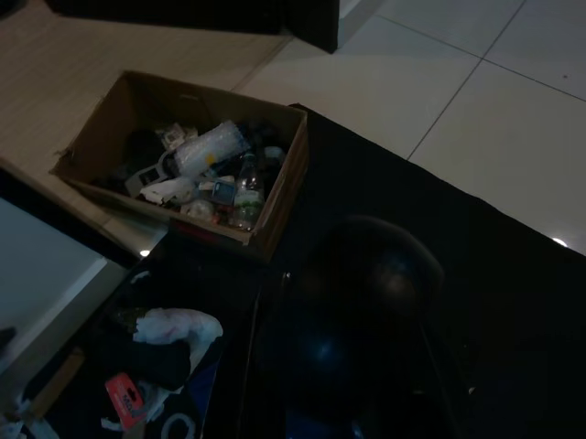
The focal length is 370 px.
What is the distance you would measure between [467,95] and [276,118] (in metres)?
0.448

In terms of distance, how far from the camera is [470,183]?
0.718m

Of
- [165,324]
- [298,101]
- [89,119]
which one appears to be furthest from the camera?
[298,101]

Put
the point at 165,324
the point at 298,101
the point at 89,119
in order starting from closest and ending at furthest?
the point at 165,324, the point at 89,119, the point at 298,101

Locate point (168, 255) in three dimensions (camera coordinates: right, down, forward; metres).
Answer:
(-0.240, 0.077, 0.723)

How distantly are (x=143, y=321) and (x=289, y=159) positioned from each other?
0.354 metres

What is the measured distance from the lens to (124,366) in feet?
2.099

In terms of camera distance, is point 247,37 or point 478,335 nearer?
point 478,335

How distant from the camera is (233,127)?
2.221ft

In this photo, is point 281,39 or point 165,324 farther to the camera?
point 281,39

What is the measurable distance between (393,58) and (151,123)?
0.585 m

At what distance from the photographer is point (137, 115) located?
0.800m

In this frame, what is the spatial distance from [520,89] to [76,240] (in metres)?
0.930

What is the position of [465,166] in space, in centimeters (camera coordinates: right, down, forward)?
(35.2, -10.0, 73.6)

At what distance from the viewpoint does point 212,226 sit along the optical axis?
0.577 metres

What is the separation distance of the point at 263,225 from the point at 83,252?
0.314 metres

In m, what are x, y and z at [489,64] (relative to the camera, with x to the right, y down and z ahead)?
(0.457, -0.349, 0.837)

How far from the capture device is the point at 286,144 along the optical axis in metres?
0.724

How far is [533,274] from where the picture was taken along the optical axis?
2.041 feet

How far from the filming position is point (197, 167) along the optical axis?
0.686 metres

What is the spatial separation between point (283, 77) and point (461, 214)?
20.33 inches

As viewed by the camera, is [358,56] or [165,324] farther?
[358,56]

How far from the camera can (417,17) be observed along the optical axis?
0.917 meters
